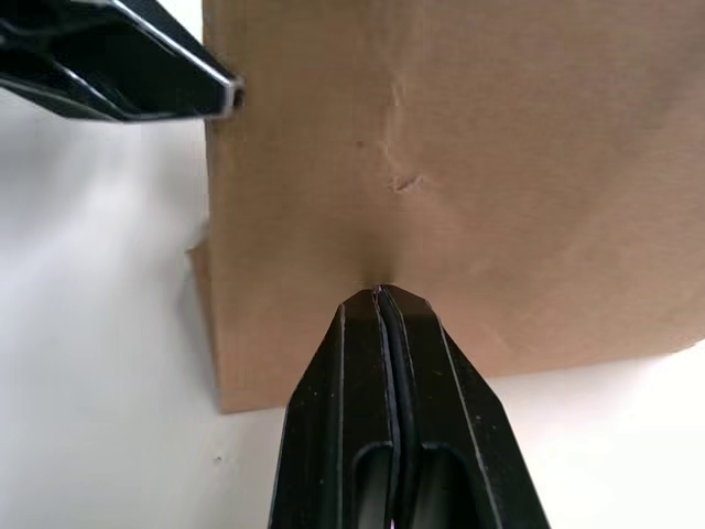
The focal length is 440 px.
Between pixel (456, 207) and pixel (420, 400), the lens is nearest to pixel (420, 400).
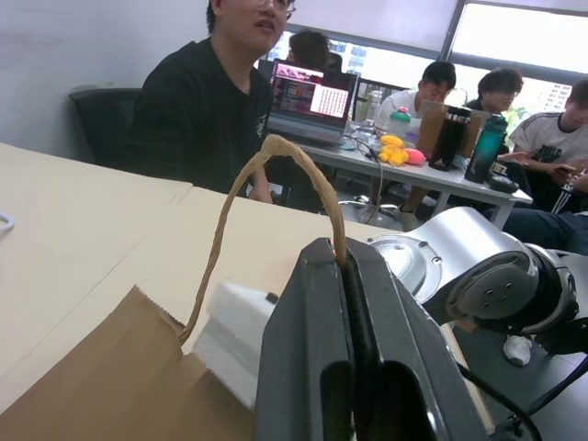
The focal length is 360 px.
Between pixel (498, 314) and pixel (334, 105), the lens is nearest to pixel (498, 314).
